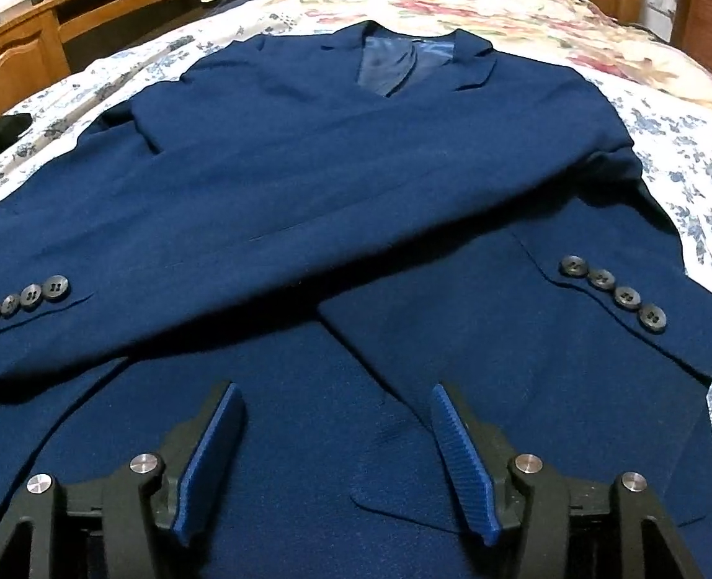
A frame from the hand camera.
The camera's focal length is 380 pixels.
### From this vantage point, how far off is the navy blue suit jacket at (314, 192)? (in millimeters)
175

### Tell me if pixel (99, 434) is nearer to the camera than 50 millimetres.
no

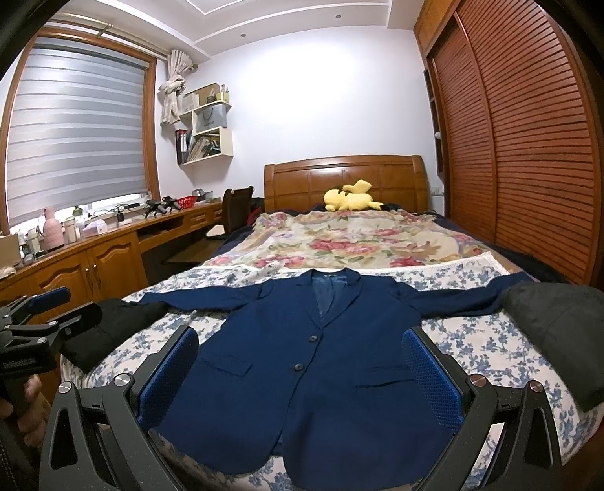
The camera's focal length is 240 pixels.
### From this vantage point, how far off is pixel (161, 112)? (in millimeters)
1602

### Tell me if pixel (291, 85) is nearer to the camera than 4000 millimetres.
yes

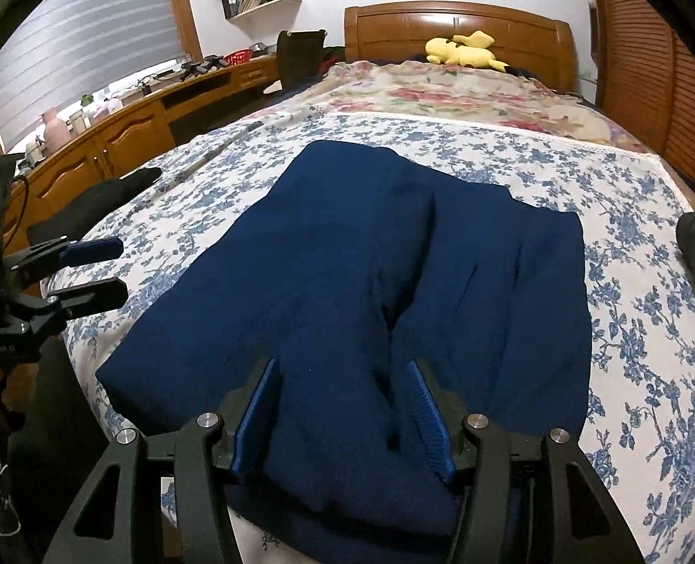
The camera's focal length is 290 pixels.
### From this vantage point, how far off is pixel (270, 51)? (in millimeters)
1658

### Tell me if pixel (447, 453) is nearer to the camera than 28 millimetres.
no

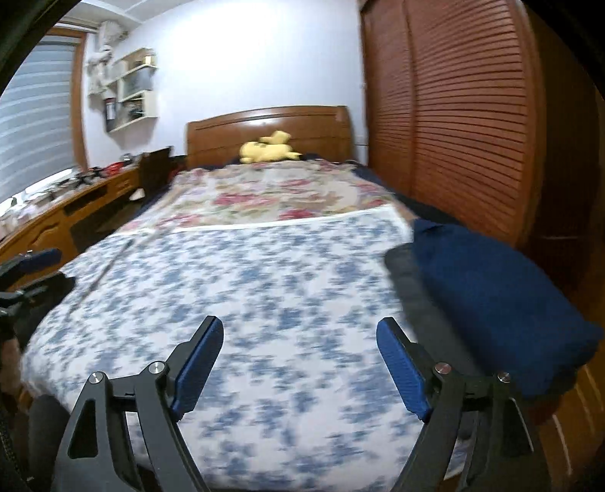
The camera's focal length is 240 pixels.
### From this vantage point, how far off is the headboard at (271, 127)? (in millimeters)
1915

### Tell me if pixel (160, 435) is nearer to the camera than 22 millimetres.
no

